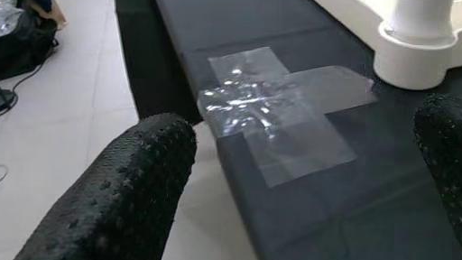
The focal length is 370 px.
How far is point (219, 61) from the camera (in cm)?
31.0
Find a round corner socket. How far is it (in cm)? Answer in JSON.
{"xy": [410, 66], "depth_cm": 26.2}
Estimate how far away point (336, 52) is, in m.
0.323
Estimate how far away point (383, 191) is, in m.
0.191
